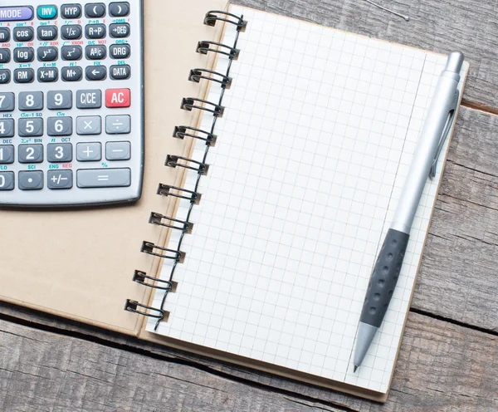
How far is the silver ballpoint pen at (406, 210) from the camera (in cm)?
61.4
